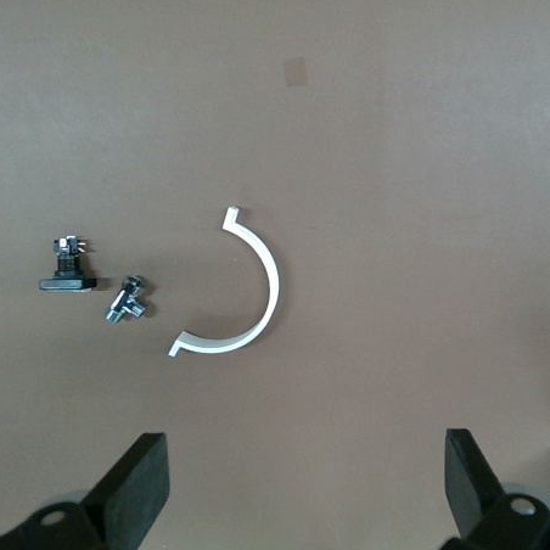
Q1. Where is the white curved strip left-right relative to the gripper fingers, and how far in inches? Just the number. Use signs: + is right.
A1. -6.8

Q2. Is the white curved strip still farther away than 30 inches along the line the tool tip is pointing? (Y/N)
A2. N

